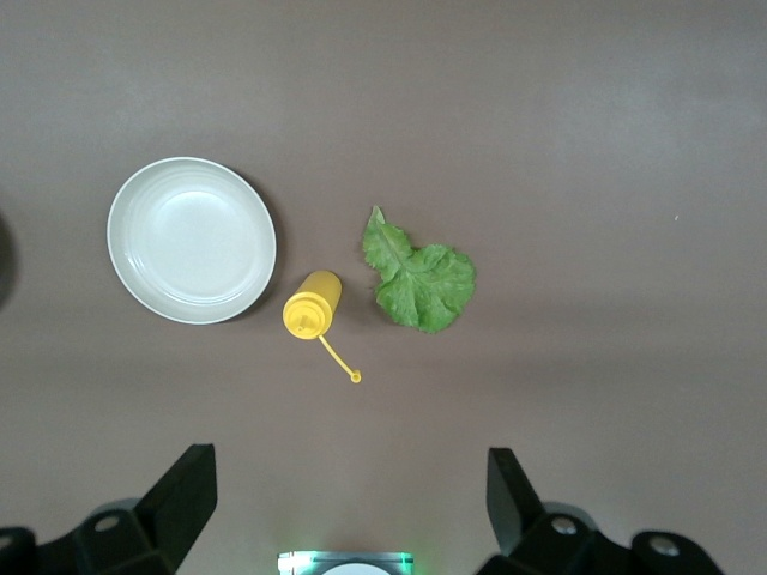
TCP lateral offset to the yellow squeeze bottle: left: 0.06 meters
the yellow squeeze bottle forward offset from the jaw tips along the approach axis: 0.28 meters
